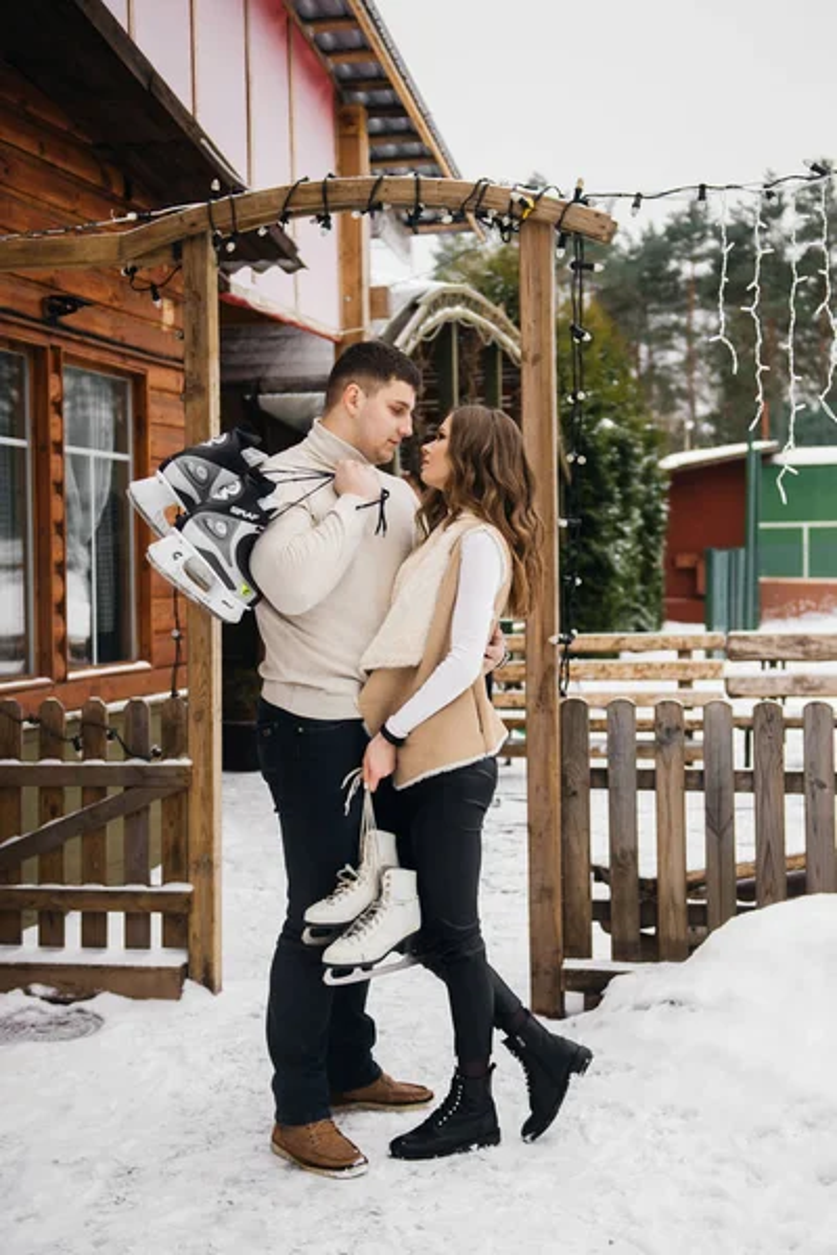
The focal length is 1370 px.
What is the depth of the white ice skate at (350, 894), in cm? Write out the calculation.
Endpoints: (393, 834), (310, 945)
Actual size ≈ 37.9 cm
Size in pixels = √((393 − 310)² + (945 − 834)²) = 139 px
Distance from the camera = focal length × actual size ÷ size in pixels = 1370 × 37.9 ÷ 139 = 373.5 cm
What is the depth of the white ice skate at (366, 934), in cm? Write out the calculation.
Endpoints: (414, 872), (327, 984)
Actual size ≈ 38.6 cm
Size in pixels = √((414 − 327)² + (984 − 872)²) = 142 px
Distance from the camera = focal length × actual size ÷ size in pixels = 1370 × 38.6 ÷ 142 = 372.4 cm
